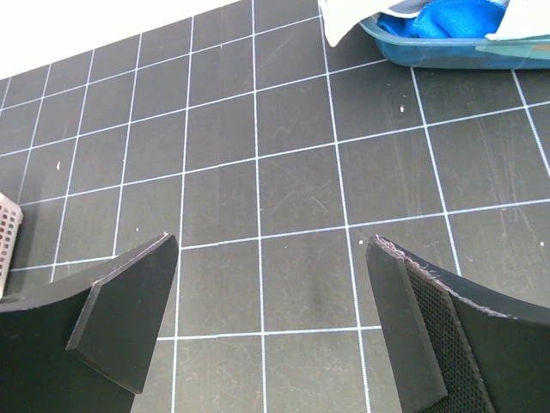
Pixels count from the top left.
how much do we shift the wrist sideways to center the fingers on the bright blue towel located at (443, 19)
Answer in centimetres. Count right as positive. +17.3
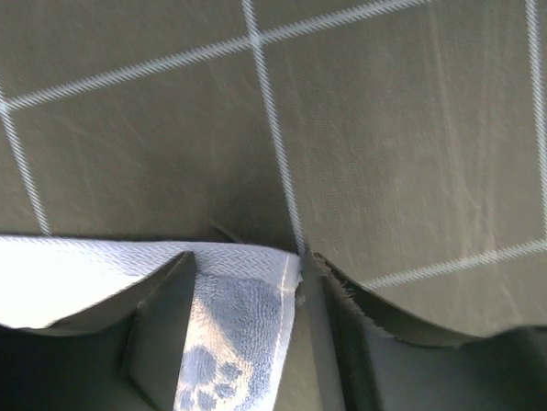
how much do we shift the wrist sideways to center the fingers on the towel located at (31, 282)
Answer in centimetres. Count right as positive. -9.4
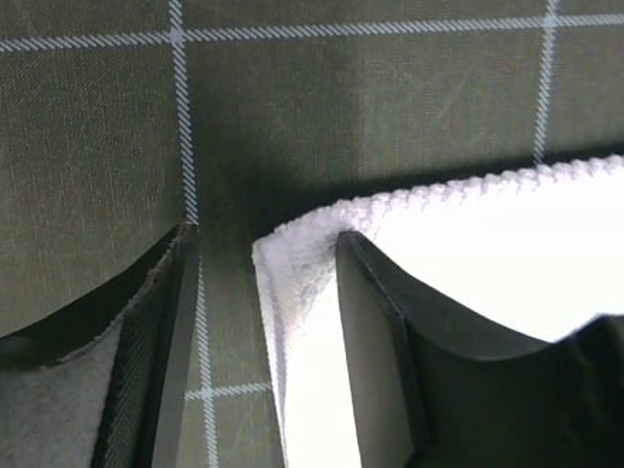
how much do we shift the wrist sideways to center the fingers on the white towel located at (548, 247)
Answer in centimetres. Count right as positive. +8.4
